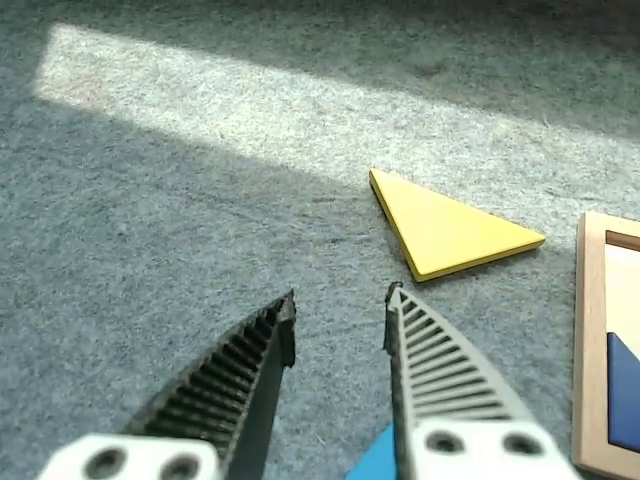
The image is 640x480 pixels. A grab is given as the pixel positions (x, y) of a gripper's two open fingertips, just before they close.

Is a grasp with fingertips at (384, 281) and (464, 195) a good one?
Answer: Yes

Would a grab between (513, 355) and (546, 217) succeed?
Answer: No

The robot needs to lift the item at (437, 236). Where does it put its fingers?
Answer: [[409, 300], [458, 193]]

